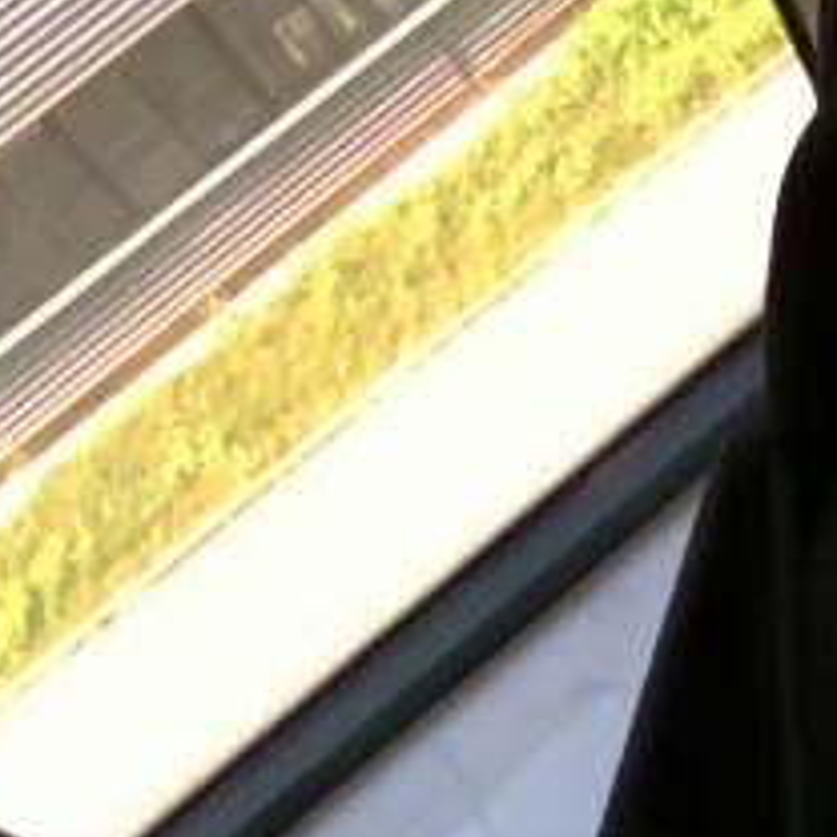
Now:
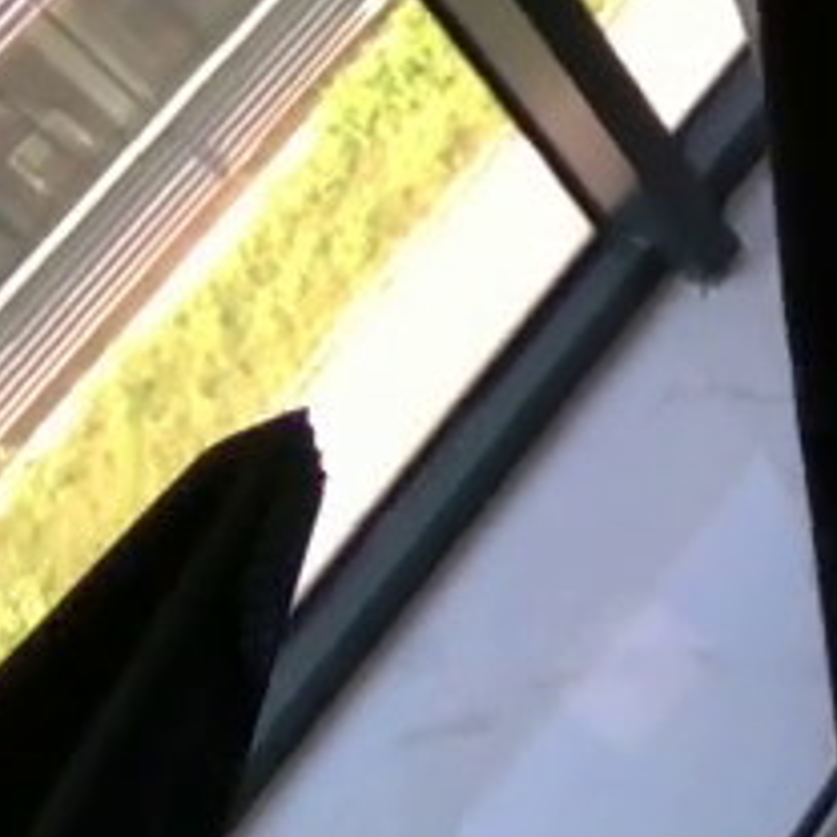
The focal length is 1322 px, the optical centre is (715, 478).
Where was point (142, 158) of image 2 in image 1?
[396, 49]
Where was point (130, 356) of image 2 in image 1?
[347, 234]
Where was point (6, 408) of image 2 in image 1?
[225, 260]
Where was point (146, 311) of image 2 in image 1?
[371, 195]
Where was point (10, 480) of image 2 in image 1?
[214, 329]
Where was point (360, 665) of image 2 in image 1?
[546, 595]
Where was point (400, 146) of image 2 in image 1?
[642, 81]
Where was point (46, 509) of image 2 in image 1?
[241, 362]
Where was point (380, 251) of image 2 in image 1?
[601, 180]
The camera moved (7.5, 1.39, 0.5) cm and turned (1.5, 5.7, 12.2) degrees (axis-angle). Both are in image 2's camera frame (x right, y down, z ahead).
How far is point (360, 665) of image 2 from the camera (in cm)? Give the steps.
In image 1: (546, 595)
Lens distortion: small
With the camera's turn undone = (546, 595) rotated by (-1.5, -5.7, -12.2) degrees = (444, 680)
Parallax in x = 444 - 360 = 84 px
Pixels from centre = 444 - 715 = -271 px
Depth = (focal length × move right - pixels from centre × move ahead) / parallax = (1322 × 7.5 - (-271) × 0.5) / 84 = (9915 - (-135.5)) / 84 = 10050.5 / 84 = 119.6 cm
